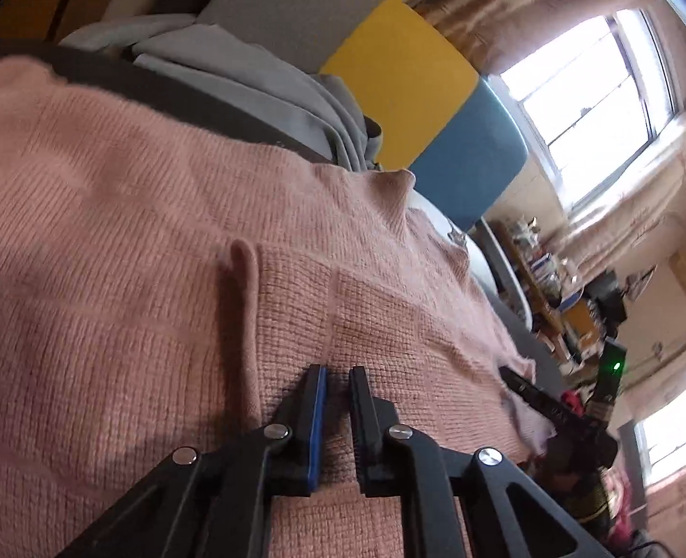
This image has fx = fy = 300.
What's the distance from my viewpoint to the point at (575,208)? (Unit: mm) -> around 1370mm
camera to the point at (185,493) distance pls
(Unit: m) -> around 0.05m
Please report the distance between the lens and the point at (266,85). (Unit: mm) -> around 459mm
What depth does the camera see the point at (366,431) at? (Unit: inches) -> around 3in
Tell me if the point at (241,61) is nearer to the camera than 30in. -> yes
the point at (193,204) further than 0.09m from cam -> yes
